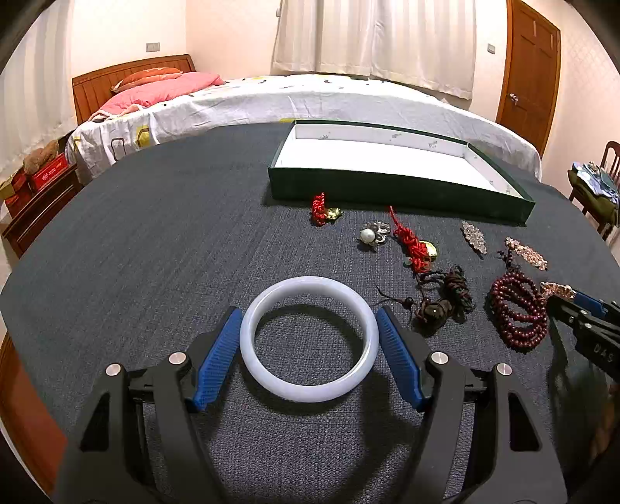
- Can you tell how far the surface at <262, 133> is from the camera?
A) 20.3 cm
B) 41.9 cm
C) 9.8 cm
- B)
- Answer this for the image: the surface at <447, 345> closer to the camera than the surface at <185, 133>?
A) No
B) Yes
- B)
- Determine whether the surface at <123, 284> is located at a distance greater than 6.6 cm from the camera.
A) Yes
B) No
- A)
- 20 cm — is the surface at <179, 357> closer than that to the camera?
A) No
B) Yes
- B)
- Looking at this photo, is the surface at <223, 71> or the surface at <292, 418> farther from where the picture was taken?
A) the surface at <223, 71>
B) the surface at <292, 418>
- A)
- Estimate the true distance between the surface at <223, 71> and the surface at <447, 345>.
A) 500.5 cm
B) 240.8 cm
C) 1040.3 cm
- B)
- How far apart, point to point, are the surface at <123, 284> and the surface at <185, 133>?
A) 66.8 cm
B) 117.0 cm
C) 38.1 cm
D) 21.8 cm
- A)
